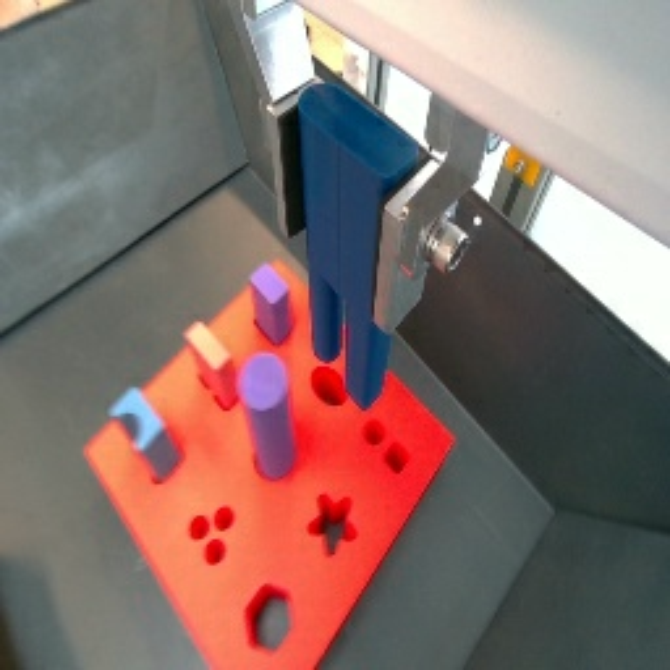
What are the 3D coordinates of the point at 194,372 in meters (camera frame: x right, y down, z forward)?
(-0.124, 0.027, 0.384)

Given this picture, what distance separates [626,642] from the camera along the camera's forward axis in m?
0.280

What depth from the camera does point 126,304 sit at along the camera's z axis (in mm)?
477

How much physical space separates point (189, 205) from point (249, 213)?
0.271 feet

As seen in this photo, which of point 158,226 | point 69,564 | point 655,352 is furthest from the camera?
point 158,226

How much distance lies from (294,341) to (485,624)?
25.2cm

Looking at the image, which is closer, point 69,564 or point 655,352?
point 655,352

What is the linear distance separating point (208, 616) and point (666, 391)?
1.147 ft

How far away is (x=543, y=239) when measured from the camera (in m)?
0.407

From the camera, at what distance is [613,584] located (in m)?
0.310

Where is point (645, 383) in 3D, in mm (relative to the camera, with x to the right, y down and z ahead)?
(230, 26, 293)

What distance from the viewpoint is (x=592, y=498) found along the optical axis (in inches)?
13.95

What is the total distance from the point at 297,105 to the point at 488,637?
34.8cm

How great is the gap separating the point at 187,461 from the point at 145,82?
37.7 centimetres

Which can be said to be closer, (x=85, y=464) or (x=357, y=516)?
(x=357, y=516)

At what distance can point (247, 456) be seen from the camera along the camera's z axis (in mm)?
351

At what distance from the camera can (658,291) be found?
1.130 ft

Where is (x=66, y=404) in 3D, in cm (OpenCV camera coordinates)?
(-27.2, 5.4, 42.2)

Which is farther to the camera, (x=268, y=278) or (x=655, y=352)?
(x=268, y=278)

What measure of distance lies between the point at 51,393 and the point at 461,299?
0.428m

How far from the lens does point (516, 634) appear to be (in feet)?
1.064

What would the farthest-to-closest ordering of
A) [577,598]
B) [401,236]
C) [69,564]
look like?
[69,564] → [577,598] → [401,236]

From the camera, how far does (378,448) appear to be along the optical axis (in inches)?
14.05
